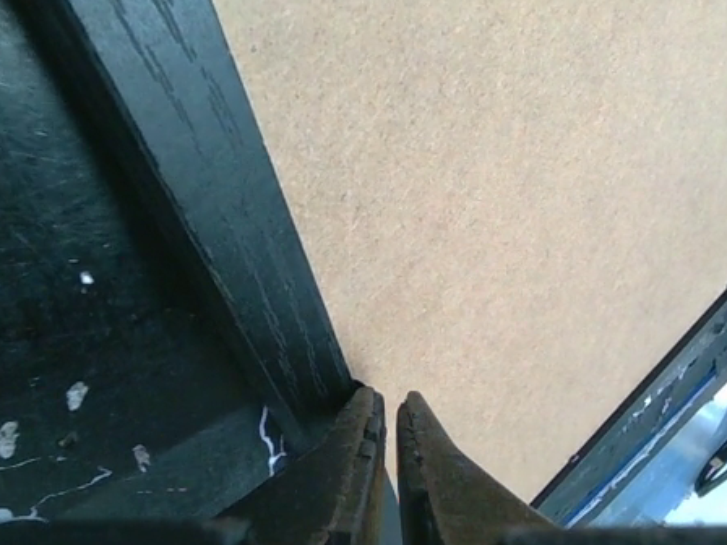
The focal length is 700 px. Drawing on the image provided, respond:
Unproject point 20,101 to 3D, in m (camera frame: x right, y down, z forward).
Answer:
(-0.041, -0.020, 0.086)

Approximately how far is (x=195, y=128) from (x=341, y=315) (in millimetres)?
55

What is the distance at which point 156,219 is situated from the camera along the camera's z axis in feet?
0.352

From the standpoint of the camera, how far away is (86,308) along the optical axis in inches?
4.23

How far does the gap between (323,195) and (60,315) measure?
1.78 inches

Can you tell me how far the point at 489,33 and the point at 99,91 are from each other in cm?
7.2

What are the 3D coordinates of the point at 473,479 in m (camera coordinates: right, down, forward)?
(0.015, 0.027, 0.091)

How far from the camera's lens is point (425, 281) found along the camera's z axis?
156 millimetres

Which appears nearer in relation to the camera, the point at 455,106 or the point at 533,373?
the point at 455,106

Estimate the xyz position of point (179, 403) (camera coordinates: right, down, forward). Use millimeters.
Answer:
(-34, 25, 132)

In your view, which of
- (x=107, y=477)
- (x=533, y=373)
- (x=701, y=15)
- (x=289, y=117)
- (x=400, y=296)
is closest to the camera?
(x=289, y=117)

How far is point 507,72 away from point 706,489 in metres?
1.033

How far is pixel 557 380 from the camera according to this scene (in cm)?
25.8

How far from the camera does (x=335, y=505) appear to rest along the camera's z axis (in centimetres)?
8.3

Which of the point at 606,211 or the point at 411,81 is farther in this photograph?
the point at 606,211

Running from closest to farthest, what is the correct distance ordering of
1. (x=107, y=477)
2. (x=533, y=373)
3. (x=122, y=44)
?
(x=122, y=44) < (x=107, y=477) < (x=533, y=373)

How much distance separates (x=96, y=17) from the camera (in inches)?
3.19

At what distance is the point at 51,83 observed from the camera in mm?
88

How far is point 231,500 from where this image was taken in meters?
0.162

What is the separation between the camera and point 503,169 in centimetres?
15.6

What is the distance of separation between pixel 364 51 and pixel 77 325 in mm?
61

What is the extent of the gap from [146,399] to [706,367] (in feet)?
1.640
